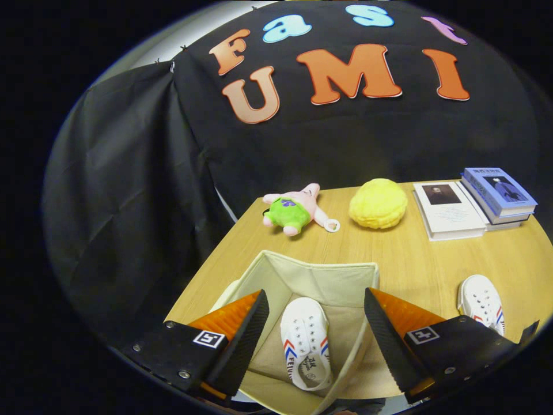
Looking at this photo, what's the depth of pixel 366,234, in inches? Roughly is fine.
Roughly 18 inches.
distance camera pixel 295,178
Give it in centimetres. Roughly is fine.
Roughly 89 centimetres.
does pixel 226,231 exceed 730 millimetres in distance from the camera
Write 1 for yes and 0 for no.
1
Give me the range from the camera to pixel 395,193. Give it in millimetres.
Roughly 404 millimetres.
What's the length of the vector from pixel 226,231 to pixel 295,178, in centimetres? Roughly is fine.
Roughly 60 centimetres.
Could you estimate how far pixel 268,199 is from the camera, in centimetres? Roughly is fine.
Roughly 67 centimetres.
